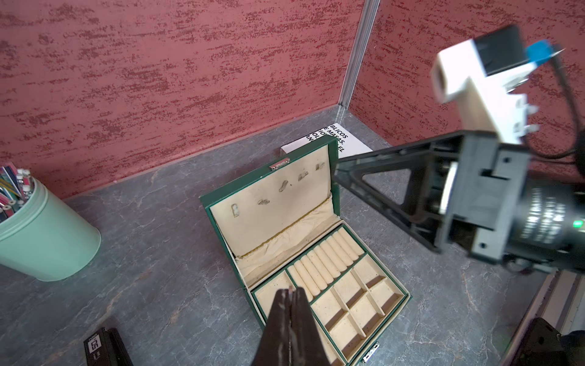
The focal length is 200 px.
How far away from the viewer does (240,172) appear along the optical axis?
1.842 feet

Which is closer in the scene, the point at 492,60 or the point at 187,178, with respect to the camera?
the point at 492,60

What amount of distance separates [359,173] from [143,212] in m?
0.501

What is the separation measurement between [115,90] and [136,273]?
1.128 feet

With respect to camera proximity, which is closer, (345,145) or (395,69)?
(345,145)

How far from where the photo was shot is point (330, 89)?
0.797 metres

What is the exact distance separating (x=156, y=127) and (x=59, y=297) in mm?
357

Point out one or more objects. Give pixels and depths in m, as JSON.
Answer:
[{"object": "mint green pencil cup", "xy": [47, 241], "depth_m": 0.321}, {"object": "white book", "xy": [345, 139], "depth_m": 0.618}, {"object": "black stapler", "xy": [98, 345], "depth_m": 0.293}]

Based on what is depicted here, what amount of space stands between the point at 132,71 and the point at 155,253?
0.347m

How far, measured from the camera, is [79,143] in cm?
44.0

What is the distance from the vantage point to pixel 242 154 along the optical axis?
60.6 centimetres

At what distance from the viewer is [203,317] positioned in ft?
1.166

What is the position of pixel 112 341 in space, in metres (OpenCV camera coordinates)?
(-0.274, 0.231, 0.316)

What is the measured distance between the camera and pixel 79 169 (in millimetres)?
472

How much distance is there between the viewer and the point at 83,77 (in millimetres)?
379

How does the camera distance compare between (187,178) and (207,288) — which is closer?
(207,288)

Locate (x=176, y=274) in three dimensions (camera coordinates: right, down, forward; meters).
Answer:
(-0.218, 0.166, 0.393)

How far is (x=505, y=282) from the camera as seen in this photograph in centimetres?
43.8
